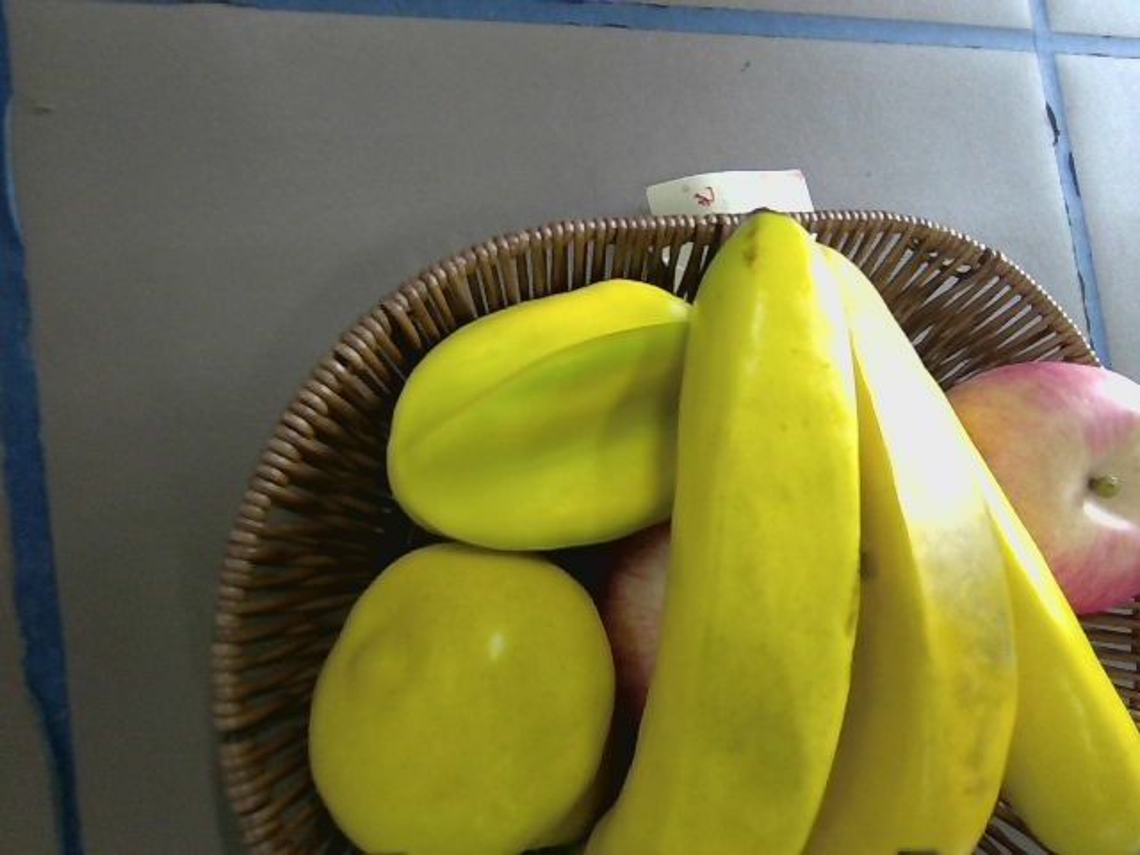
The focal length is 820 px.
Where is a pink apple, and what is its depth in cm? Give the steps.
Pixel: (631, 601)
Opposite edges: (617, 698), (641, 532)
Apparent size = sqrt((641 - 617)**2 + (698 - 532)**2) = 168 px
True size ~ 4.2 cm
Depth = focal length * true size / apparent size = 820 * 4.2 / 168 = 20.5 cm
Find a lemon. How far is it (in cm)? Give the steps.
Pixel: (465, 690)
Opposite edges: (314, 699), (611, 699)
Apparent size = 611 - 314 = 297 px
True size ~ 7.0 cm
Depth = focal length * true size / apparent size = 820 * 7.0 / 297 = 19.3 cm
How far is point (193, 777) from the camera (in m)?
0.225
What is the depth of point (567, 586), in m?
0.200
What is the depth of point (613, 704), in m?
0.201
